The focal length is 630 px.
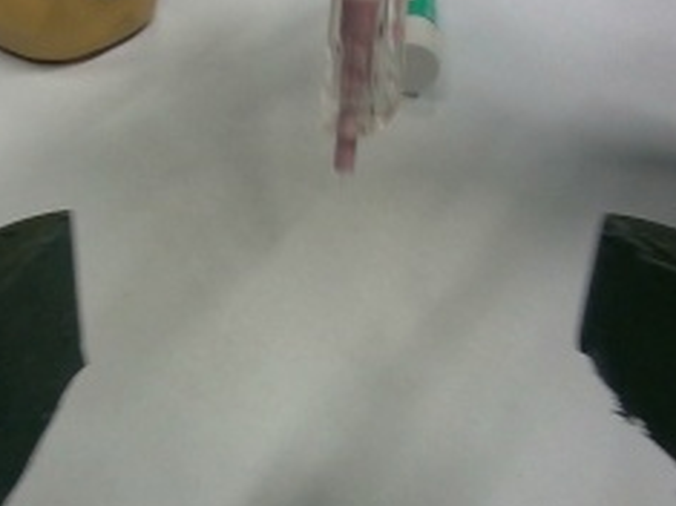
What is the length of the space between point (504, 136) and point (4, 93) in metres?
0.208

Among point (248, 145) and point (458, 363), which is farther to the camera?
point (248, 145)

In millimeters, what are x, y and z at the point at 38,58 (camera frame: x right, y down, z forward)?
(-120, -78, 237)

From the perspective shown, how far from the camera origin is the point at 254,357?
17.9 cm

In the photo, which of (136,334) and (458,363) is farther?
(458,363)

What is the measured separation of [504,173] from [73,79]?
180mm

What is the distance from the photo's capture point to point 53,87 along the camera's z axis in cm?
23.5

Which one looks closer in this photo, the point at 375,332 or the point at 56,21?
the point at 375,332

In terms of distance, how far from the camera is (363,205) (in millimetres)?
231

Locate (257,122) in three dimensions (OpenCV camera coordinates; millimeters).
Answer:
(-33, -53, 249)

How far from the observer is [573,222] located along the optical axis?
0.252m

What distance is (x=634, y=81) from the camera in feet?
1.108

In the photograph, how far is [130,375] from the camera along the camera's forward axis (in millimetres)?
166

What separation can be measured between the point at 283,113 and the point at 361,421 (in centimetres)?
13.4

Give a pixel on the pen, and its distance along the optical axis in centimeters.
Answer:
[369, 15], 11.7 centimeters

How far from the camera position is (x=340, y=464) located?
165mm

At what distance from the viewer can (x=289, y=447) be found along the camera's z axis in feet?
0.540
